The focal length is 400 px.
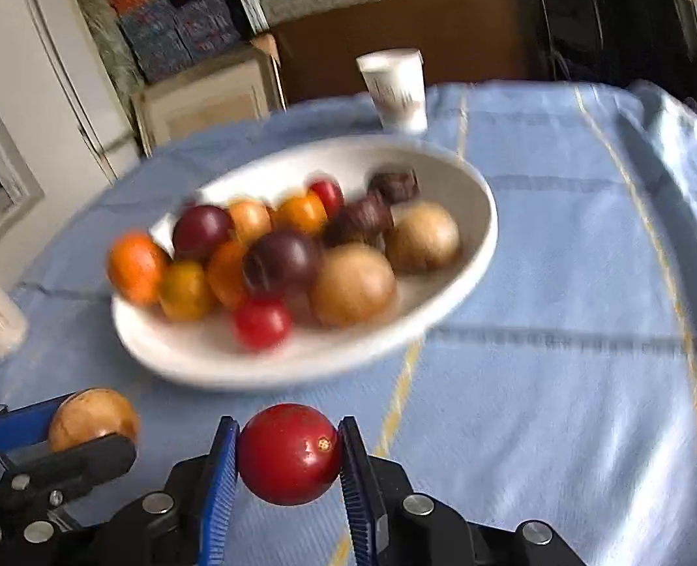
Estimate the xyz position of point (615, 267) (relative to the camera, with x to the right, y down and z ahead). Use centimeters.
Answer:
(16.8, -1.5, 21.1)

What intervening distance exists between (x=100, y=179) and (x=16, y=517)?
1.593 metres

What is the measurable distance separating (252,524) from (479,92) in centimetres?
52.5

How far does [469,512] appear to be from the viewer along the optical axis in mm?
133

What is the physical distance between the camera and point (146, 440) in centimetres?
18.7

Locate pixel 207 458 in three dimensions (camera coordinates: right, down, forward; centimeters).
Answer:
(-3.5, 4.4, 9.0)

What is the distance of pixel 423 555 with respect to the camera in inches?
2.46

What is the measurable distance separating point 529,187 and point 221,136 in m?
0.486

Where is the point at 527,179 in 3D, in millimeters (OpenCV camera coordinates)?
(150, -87, 303)

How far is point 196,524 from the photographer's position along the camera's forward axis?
65 millimetres

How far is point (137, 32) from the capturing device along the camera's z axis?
1270 mm

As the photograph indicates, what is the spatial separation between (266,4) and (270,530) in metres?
1.463

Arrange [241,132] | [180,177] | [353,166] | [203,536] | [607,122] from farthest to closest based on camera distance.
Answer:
[241,132]
[180,177]
[607,122]
[353,166]
[203,536]

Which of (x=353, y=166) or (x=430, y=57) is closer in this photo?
(x=353, y=166)

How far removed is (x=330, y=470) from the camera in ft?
0.337

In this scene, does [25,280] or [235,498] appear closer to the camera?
[235,498]

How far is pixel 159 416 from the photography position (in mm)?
200

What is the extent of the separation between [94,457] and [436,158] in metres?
0.280

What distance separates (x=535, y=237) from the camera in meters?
0.246

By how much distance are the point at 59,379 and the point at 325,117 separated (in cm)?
46.2

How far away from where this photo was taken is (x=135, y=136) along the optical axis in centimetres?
145.5

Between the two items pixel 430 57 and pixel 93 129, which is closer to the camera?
pixel 430 57

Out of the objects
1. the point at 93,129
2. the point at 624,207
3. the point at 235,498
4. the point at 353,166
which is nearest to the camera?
the point at 235,498
